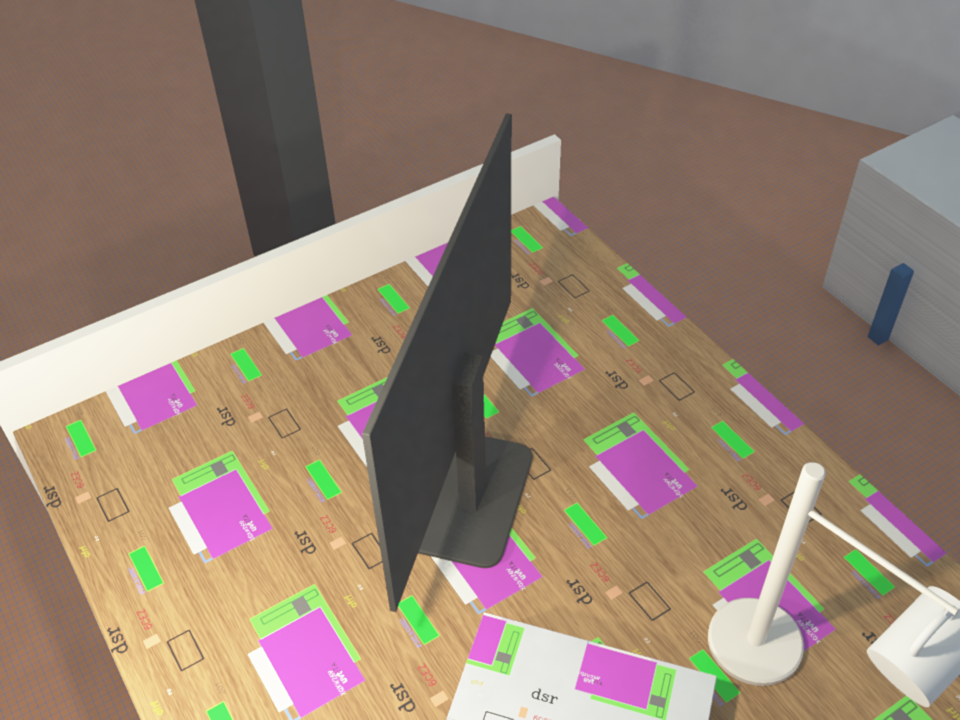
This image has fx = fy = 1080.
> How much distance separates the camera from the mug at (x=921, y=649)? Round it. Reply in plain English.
The distance from the camera to the mug at (x=921, y=649) is 4 ft.
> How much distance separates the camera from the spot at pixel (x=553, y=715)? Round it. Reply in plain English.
The distance from the camera to the spot at pixel (x=553, y=715) is 4 ft.
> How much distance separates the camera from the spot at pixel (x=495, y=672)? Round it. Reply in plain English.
The distance from the camera to the spot at pixel (x=495, y=672) is 4 ft.
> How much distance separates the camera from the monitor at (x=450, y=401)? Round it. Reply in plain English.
The distance from the camera to the monitor at (x=450, y=401) is 4 ft.
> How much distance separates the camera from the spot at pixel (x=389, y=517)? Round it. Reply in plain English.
The distance from the camera to the spot at pixel (x=389, y=517) is 4 ft.
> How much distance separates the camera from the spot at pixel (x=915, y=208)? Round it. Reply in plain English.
The distance from the camera to the spot at pixel (x=915, y=208) is 8 ft.
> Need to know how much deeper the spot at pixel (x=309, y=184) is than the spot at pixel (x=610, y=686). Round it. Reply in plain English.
Compared with the spot at pixel (x=610, y=686), the spot at pixel (x=309, y=184) is farther from the lens by 4 ft.
